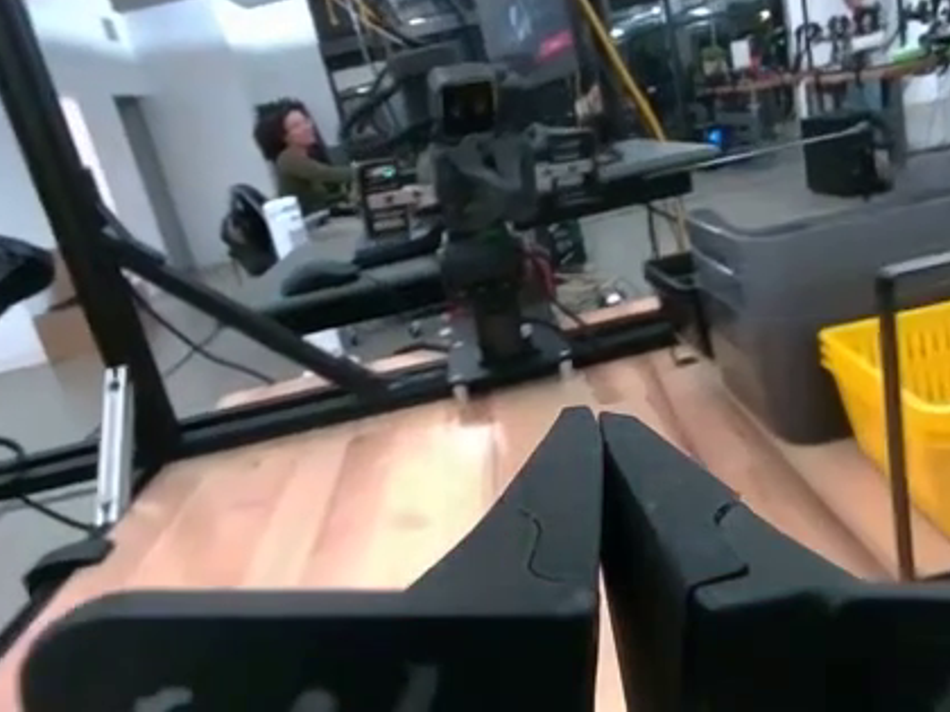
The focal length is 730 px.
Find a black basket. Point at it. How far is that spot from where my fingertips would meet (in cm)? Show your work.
Where the fingertips would meet: at (603, 434), depth ≈ 10.9 cm
Black basket: at (684, 297), depth ≈ 56.2 cm
Ahead = object depth - fingertip depth = 56.2 - 10.9 = 45.3 cm
Right of the fingertips ≈ 10.6 cm
Down from the fingertips ≈ -2.8 cm
Distance = √(ahead² + right² + down²) = √(45.3² + 10.6² + (-2.8)²) = 46.6 cm
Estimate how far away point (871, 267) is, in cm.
39.8
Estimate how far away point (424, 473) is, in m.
0.594
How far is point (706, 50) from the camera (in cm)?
464.8
